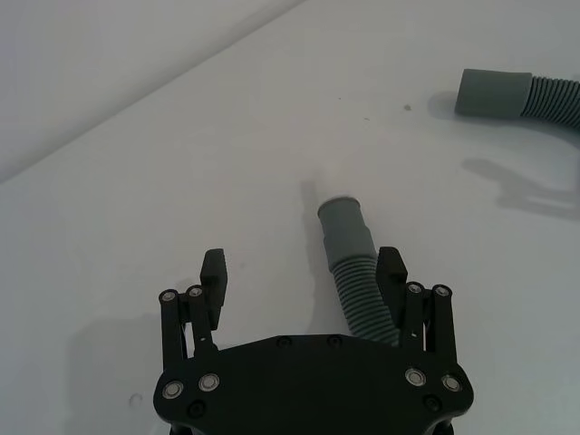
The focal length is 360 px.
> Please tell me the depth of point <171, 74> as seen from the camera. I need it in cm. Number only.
33.8
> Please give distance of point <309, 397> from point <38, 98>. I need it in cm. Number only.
31.6
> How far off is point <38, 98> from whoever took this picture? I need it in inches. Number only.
11.1
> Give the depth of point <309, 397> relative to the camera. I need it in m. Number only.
0.092
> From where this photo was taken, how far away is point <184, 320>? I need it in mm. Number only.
143
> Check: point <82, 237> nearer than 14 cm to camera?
Nope
